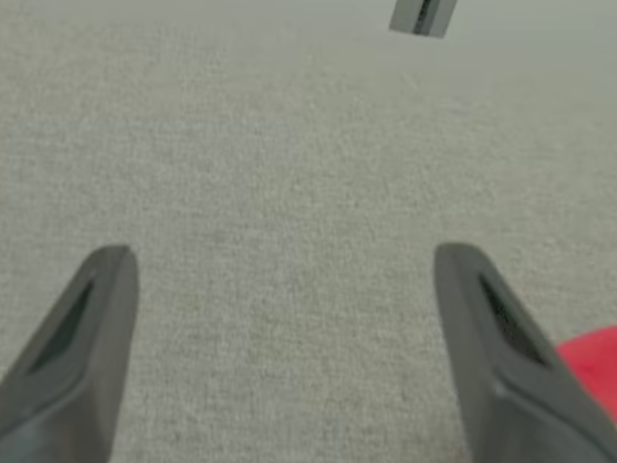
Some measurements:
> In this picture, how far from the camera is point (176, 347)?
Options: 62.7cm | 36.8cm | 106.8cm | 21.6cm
21.6cm
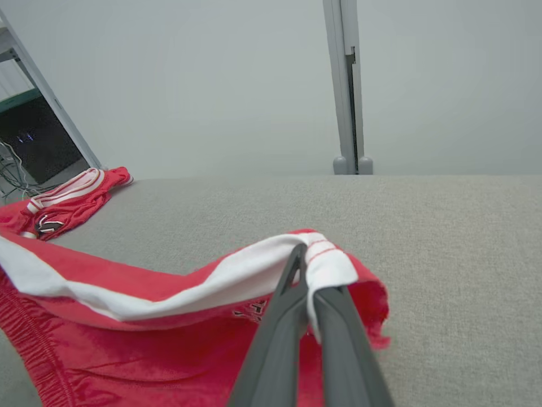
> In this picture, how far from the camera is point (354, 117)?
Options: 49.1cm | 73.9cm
73.9cm
